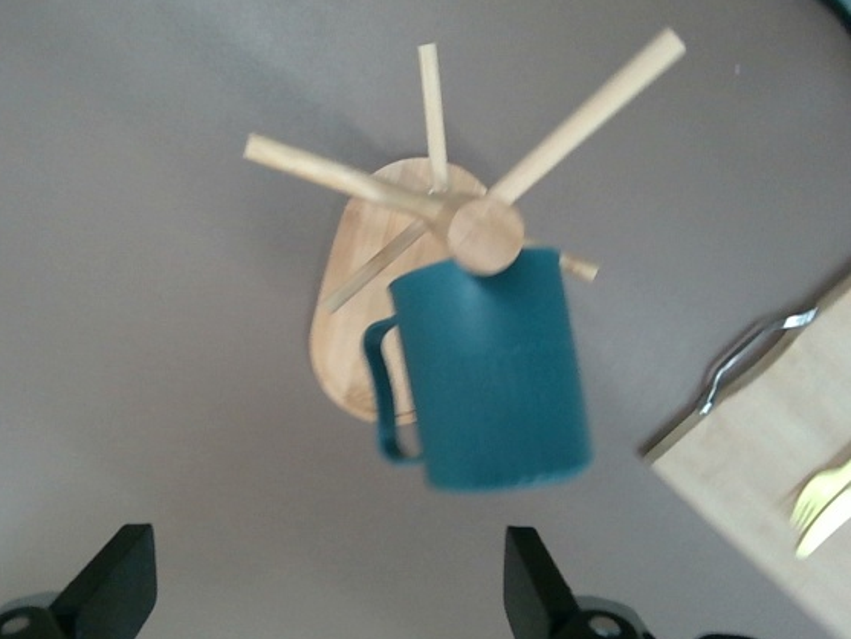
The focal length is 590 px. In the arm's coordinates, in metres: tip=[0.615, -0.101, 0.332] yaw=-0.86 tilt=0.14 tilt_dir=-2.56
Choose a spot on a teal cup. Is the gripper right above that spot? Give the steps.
Teal cup: at (489, 352)
Going straight down, the gripper lands at: (361, 322)
Offset right in the image ≈ 0.060 m
Offset up in the image ≈ 0.037 m (measured in the arm's xy plane; from this camera angle, the point appears below the landing spot)
Image right, in the arm's axes = (cos(yaw), sin(yaw)) = (cos(-0.86), sin(-0.86)) = (0.652, -0.758)
Image up, in the arm's axes = (-sin(yaw), cos(yaw)) = (0.758, 0.652)
Move = offset right · image right + offset up · image up = 0.060 · (0.652, -0.758) + 0.037 · (0.758, 0.652) = (0.067, -0.021) m
New position = tip + move = (0.615, -0.101) + (0.067, -0.021) = (0.682, -0.122) m
Distance to move = √(0.067² + (-0.021)²) = 0.070 m
Lined up (within 0.02 m)? 0.070 ≥ 0.02, so no
